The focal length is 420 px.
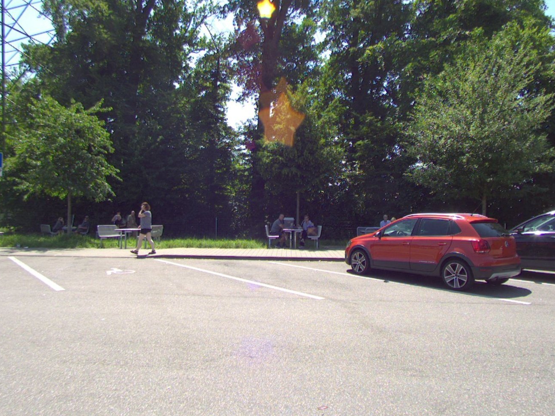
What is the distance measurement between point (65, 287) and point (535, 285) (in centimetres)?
933

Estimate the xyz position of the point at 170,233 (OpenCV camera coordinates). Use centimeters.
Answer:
(-723, 164, 2814)

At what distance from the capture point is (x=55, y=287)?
25.4 ft

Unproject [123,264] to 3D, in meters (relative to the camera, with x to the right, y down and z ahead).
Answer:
(-4.22, 1.48, 11.30)

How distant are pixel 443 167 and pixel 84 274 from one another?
1446 cm

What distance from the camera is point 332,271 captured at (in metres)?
10.6

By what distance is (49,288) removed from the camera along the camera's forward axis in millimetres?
7668

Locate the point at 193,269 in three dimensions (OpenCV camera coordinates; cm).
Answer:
(-212, 148, 1052)

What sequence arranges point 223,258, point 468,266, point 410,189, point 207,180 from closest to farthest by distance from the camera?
point 468,266 < point 223,258 < point 410,189 < point 207,180

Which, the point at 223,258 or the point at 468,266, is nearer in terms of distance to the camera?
the point at 468,266

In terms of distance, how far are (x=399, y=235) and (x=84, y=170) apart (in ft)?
47.3

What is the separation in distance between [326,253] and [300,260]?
131cm

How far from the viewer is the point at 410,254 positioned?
938 centimetres

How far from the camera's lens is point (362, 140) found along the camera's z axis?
27503mm

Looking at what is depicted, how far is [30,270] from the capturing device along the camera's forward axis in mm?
10070

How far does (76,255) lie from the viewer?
519 inches

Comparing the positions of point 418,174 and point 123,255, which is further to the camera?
point 418,174

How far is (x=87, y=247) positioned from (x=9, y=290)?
28.6 ft

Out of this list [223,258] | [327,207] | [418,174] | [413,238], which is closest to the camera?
[413,238]

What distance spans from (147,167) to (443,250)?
2186 centimetres

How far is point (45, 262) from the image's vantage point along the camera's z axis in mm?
11457

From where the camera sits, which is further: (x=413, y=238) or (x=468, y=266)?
(x=413, y=238)

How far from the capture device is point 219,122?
1053 inches
